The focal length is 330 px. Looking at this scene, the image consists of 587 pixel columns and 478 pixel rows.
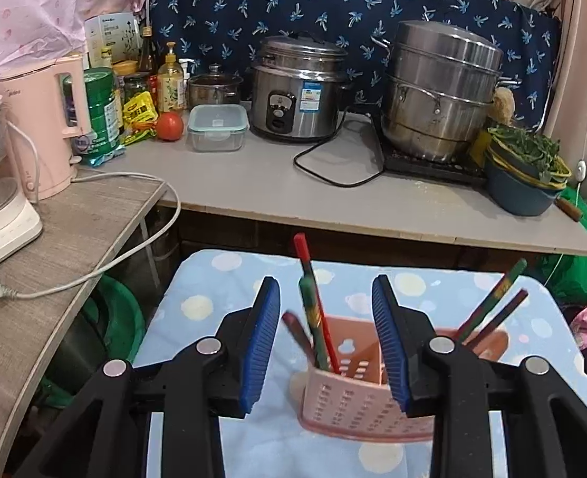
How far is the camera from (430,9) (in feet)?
2.456

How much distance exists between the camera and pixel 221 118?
747mm

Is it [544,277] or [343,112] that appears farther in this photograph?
[343,112]

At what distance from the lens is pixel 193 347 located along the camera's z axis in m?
0.082

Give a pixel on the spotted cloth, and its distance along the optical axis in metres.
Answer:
[198,316], 0.438 metres

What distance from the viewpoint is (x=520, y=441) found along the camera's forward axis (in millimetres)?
50

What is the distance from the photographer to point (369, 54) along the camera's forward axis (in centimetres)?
88.8

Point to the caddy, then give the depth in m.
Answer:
[355, 406], 0.258 m

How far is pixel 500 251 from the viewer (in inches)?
28.30

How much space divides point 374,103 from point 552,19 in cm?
75.7

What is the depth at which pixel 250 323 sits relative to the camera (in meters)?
0.096

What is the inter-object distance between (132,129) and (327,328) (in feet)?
2.431

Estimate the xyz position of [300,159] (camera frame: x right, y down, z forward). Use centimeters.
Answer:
(1.5, -18.6, 74.9)

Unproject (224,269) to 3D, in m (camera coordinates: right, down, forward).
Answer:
(-0.111, 0.050, 0.515)

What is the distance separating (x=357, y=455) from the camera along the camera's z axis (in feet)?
0.965

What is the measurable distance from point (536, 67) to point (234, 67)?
1.032 metres

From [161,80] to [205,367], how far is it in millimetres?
952

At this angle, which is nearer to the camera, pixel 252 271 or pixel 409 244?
pixel 252 271

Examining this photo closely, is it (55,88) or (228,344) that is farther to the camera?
(55,88)
